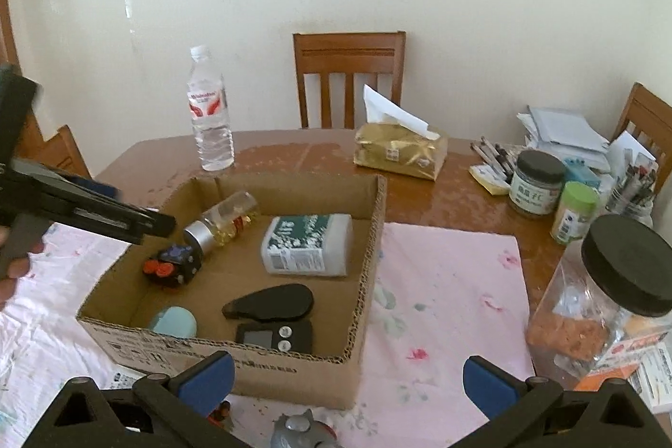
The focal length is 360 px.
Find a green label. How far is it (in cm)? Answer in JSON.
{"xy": [310, 243], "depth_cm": 33.0}
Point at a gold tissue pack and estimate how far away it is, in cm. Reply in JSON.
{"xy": [400, 150], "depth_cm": 50.0}
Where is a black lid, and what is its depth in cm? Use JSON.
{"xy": [615, 291], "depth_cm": 18.3}
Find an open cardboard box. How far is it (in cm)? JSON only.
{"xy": [362, 310], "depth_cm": 25.2}
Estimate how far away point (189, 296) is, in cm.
34.6
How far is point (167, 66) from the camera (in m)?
1.16
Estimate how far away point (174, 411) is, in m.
0.07
